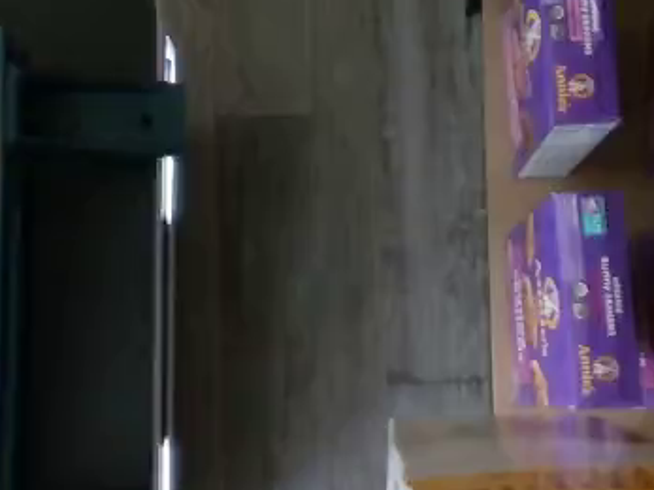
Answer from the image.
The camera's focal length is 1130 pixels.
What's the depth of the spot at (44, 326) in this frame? 660 millimetres
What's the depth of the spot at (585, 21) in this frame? 738 millimetres
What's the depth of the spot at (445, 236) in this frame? 1008 millimetres
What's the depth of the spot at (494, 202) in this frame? 940 millimetres
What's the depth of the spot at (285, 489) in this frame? 978 millimetres
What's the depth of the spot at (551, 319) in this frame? 752 millimetres
